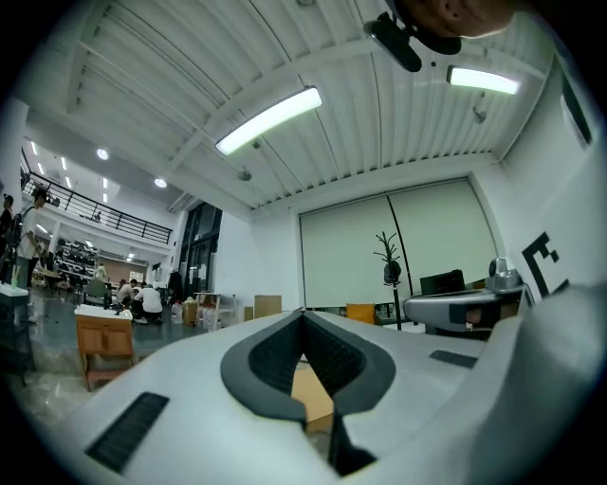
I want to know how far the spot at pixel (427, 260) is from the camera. About 72.7 inches from the camera.
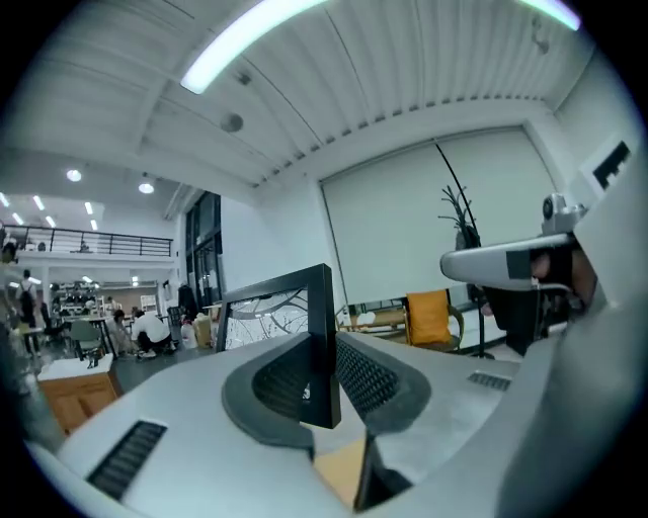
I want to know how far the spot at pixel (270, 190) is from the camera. About 91.7 inches from the camera.
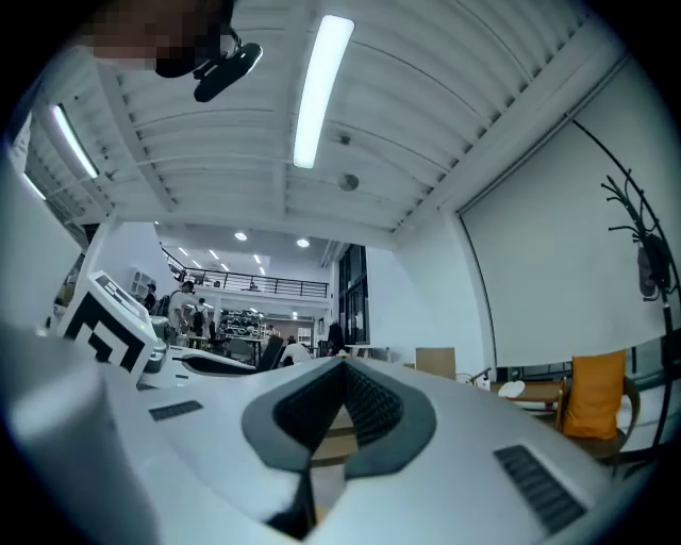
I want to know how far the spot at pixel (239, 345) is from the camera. About 92.9 inches from the camera.
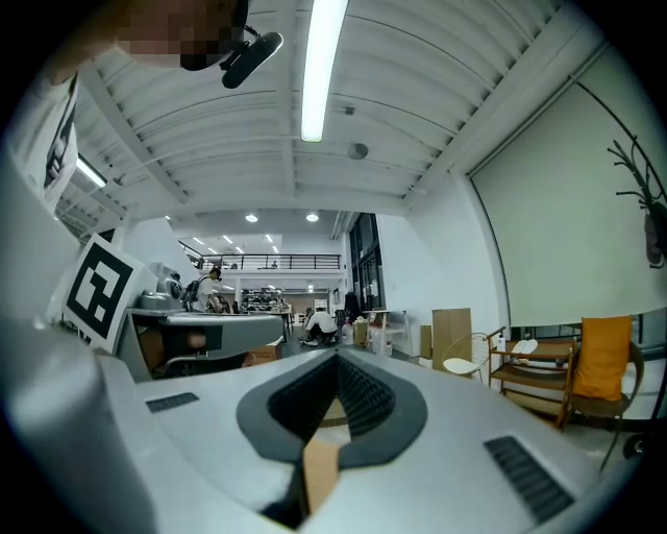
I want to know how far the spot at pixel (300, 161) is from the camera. About 69.6 inches from the camera.
